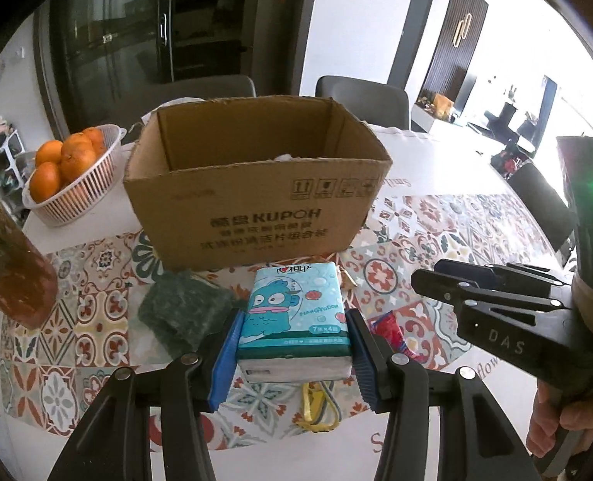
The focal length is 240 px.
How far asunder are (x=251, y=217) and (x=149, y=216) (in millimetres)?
92

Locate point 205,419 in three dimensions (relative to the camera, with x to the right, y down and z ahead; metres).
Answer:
(-0.090, 0.175, 0.172)

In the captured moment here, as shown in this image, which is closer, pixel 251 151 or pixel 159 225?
pixel 159 225

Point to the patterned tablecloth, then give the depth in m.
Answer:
(432, 231), 0.373 m

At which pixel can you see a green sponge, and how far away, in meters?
(185, 310), 0.207 meters

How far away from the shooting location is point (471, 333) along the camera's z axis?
0.267 ft

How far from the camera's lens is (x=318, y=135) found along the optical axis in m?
0.315

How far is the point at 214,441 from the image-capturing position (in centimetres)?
15.8

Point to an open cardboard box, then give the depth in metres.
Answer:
(254, 196), 0.192 metres

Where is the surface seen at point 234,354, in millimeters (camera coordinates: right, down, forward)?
(-27, 49, 91)

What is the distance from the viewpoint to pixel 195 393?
0.059 m

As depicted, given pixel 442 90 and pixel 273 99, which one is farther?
pixel 442 90

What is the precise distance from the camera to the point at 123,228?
29.4cm

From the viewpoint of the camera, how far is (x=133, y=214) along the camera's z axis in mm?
312

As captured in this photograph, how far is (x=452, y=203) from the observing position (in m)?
0.443

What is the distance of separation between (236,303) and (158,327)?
0.089m

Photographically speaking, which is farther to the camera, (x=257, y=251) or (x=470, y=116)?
(x=470, y=116)

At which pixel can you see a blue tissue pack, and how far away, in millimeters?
(295, 320), 106 millimeters

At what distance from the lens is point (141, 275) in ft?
0.840

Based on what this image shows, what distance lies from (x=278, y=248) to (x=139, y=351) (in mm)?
203

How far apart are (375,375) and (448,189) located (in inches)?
21.92
